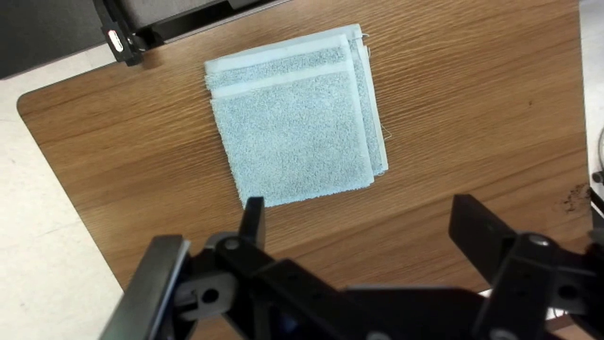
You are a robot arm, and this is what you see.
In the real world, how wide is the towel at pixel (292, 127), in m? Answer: Approximately 0.170 meters.
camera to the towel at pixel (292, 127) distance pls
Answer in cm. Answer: Approximately 37.2 centimeters.
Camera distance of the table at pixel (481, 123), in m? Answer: Approximately 0.407 meters.
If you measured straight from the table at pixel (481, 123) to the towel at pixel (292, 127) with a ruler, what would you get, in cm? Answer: Approximately 22.3 centimeters.
